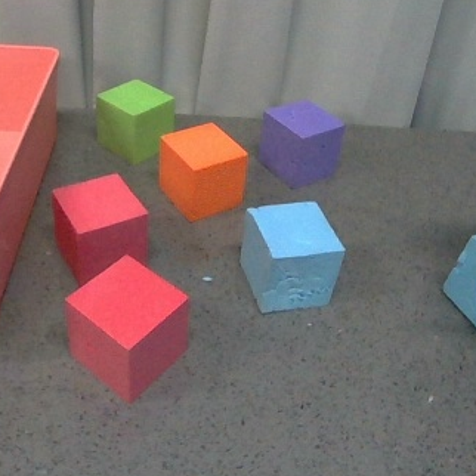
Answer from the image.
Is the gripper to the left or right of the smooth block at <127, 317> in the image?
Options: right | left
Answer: right
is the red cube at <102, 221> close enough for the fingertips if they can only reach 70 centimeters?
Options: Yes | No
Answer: Yes
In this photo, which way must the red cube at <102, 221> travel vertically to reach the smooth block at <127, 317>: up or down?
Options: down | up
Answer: down
